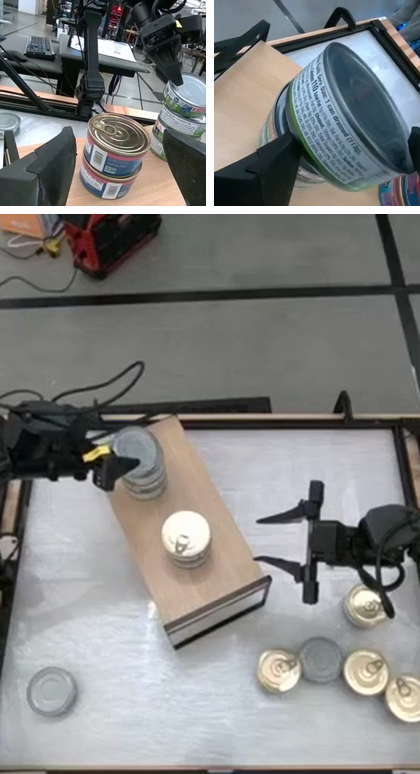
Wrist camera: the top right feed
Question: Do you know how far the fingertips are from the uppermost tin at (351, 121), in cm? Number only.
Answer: 3

